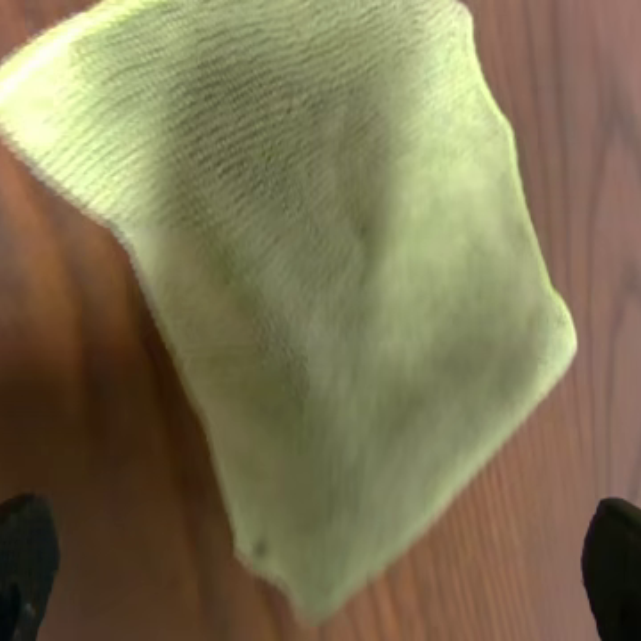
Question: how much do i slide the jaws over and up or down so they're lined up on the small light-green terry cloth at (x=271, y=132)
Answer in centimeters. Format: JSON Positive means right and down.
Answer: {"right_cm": -1.1, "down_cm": -4.9}

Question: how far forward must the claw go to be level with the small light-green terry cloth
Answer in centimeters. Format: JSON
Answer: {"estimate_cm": 9.3}

